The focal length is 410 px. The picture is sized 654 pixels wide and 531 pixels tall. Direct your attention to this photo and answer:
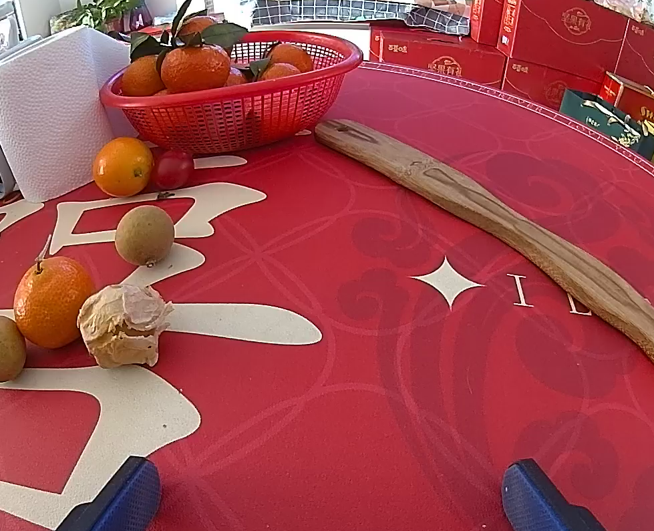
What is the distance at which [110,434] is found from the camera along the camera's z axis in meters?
0.111

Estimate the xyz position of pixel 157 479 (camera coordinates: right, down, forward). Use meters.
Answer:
(-0.048, 0.058, 0.097)

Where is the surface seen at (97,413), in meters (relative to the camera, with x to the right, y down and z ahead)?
(-0.078, 0.047, 0.116)

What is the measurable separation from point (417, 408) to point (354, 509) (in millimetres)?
38

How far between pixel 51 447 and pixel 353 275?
0.426 feet

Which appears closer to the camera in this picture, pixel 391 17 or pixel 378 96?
pixel 378 96

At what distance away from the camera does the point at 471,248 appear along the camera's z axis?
6.90 inches

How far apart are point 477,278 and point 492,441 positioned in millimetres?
72

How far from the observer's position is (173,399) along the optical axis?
12.2cm

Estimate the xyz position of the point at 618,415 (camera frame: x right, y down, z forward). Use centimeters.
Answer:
(10.6, 4.8, 11.4)

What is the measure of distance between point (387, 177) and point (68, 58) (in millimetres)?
196

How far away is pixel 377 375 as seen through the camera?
128 mm

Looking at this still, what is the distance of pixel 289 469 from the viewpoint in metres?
0.105

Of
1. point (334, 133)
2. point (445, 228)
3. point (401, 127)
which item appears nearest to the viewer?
point (445, 228)

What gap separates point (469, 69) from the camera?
45.64 inches

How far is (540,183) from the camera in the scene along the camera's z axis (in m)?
0.223

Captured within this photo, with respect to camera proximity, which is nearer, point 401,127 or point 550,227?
point 550,227

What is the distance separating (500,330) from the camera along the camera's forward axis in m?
0.142

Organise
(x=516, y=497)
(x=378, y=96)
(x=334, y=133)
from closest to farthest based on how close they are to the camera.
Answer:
(x=516, y=497) → (x=334, y=133) → (x=378, y=96)

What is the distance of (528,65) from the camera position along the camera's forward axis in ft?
3.589

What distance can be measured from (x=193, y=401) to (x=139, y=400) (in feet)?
0.064

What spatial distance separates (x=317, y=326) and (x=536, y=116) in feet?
0.967

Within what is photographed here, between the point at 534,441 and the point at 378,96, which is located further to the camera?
the point at 378,96
